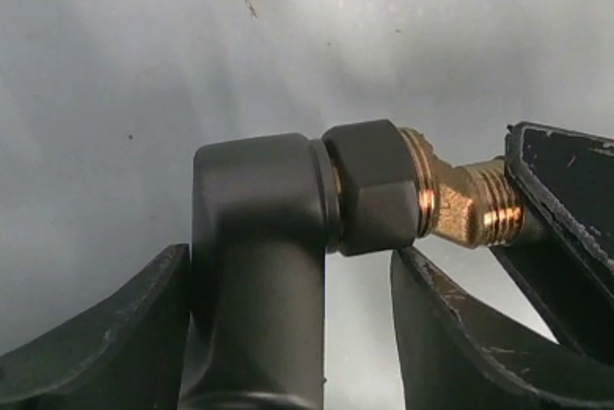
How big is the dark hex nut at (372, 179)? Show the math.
Real span ≈ 2.7 cm
Edge pixels: (363, 122), (383, 248)
Apparent span = √((383 - 363)² + (248 - 122)²) = 128 px
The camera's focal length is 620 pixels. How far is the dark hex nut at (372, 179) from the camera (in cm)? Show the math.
Distance = focal length · real span / apparent span = 620 · 2.7 / 128 = 13.1 cm
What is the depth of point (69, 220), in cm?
17.2
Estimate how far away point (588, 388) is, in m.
0.06
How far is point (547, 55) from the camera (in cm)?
19.8
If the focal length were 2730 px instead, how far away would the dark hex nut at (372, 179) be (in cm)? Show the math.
Distance = focal length · real span / apparent span = 2730 · 2.7 / 128 = 57.6 cm
